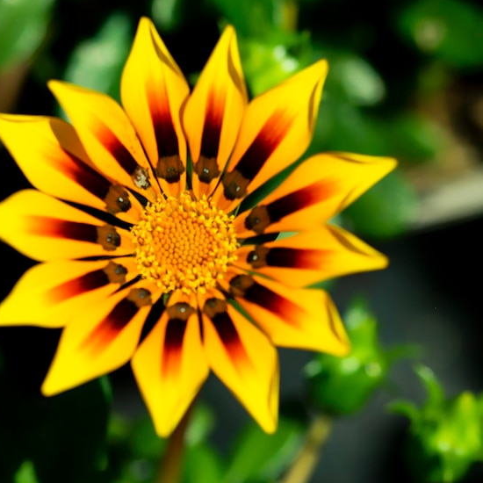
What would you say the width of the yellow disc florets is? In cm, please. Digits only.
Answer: 2
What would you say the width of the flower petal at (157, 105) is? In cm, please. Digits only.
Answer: 1
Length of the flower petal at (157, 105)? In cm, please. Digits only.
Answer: 3
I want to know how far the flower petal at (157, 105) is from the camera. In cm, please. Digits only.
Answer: 24
